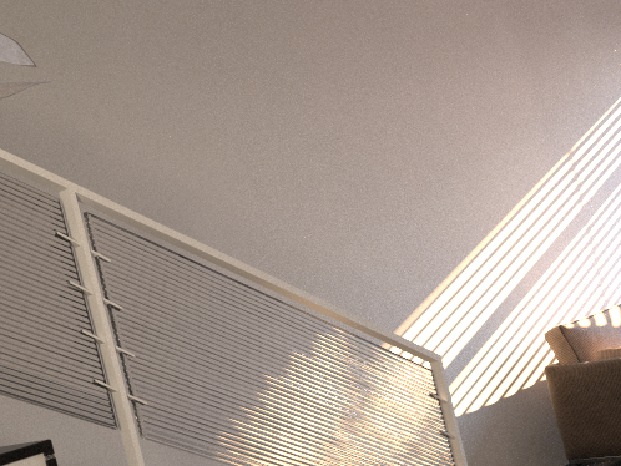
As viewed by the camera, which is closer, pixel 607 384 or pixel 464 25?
pixel 607 384

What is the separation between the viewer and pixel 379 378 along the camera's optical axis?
4.09 metres

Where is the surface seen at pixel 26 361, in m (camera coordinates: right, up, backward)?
(-0.79, -0.36, -3.13)

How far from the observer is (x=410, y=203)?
19.4ft

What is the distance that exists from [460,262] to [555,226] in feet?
3.41

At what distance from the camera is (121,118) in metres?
4.73

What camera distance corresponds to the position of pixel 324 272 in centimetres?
537

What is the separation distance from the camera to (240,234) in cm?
505

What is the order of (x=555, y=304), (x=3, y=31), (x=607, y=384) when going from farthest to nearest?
(x=555, y=304) > (x=607, y=384) > (x=3, y=31)

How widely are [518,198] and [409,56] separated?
3.73ft

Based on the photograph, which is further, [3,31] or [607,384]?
[607,384]

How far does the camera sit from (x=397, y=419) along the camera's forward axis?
13.5 ft

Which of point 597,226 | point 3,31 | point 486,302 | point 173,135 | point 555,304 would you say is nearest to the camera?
point 3,31

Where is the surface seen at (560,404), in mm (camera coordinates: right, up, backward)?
(1399, -958, -6048)

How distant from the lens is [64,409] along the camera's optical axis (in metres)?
3.18

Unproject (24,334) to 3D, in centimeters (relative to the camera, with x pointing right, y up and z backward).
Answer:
(-79, -29, -315)

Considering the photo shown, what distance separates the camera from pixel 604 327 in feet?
20.5

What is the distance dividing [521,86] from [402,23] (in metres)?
1.11

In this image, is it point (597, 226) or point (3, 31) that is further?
point (597, 226)

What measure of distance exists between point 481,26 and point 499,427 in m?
2.43

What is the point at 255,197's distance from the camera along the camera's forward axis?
16.9ft

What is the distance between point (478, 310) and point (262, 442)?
2.74 metres

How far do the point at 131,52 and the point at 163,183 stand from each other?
57 centimetres
